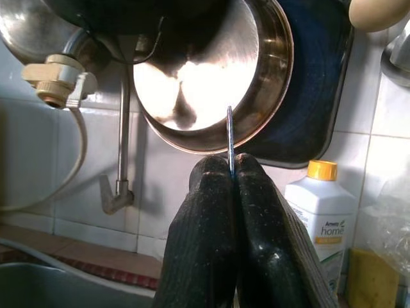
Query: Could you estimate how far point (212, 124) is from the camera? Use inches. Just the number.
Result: 14.6
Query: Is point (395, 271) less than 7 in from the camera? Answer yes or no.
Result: no
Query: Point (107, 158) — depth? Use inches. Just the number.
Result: 19.8
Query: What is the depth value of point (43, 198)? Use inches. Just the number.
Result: 20.5
